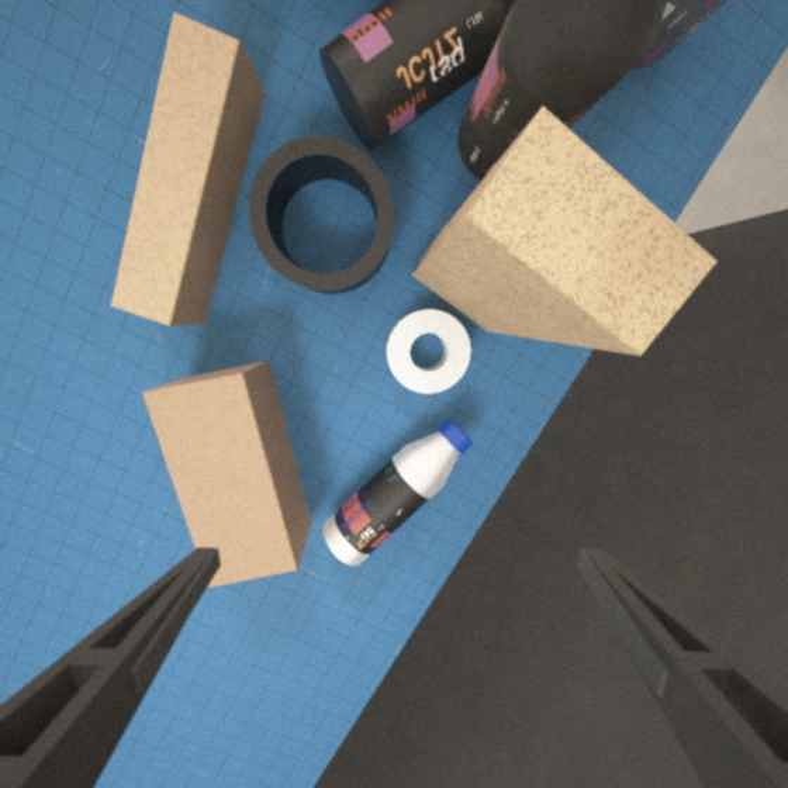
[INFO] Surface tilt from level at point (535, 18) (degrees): 64
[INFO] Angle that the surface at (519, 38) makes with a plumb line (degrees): 1
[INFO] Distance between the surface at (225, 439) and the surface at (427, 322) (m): 0.17
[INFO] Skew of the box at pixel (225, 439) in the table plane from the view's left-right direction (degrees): 79
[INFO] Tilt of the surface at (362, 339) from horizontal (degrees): 0
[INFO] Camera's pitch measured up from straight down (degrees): 12
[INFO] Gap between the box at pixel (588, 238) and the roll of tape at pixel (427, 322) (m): 0.01
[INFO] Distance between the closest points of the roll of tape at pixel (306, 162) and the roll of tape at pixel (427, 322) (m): 0.04
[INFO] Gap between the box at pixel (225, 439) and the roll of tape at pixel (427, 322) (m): 0.10
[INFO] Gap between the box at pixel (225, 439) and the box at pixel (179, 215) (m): 0.04
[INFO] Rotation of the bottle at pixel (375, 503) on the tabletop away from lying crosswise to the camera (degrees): 45
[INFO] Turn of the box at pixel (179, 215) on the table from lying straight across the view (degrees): 70
